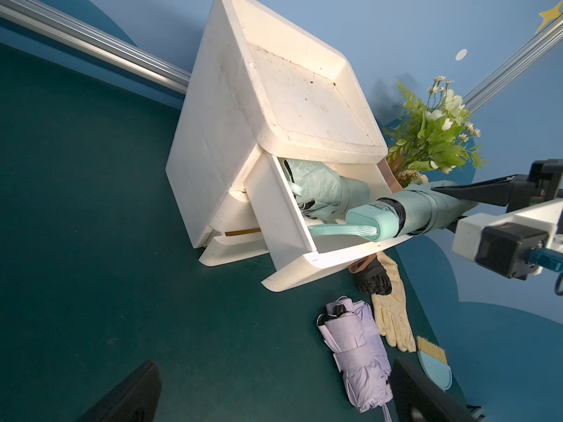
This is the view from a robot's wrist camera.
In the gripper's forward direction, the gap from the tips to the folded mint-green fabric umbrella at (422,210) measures 15.6 centimetres.
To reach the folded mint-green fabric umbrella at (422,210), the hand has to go right.
